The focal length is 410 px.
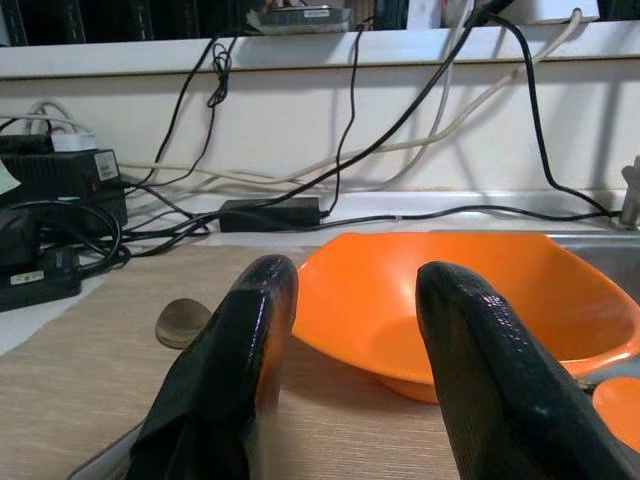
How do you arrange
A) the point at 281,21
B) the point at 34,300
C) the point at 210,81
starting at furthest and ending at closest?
the point at 210,81 → the point at 281,21 → the point at 34,300

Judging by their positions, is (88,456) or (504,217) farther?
(504,217)

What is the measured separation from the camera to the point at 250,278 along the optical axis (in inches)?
3.30

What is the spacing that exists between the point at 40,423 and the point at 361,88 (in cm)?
47.6

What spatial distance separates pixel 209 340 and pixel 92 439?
19.9cm

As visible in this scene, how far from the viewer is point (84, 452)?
20.5 centimetres

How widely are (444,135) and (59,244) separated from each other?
45.8 cm

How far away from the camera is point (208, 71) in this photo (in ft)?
1.71

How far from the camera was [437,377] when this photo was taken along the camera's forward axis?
9.1 centimetres

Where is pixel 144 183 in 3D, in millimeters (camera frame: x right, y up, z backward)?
(-256, 82, -578)

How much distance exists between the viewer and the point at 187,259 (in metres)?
0.45

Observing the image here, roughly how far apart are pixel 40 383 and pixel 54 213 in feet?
0.81

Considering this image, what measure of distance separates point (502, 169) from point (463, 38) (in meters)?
0.18

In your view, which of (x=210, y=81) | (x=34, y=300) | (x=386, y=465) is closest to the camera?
(x=386, y=465)

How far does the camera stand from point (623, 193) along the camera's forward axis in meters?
0.54

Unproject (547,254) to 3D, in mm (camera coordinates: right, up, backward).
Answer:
(155, -9, -280)

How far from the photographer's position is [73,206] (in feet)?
1.42

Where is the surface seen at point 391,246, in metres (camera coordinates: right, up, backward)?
(0.055, -0.005, -0.329)

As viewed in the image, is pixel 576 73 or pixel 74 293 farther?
pixel 576 73

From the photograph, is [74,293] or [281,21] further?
[281,21]

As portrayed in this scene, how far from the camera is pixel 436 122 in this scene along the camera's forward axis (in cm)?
49.2

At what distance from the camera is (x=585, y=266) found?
0.822ft

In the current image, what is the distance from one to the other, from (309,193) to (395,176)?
0.404ft
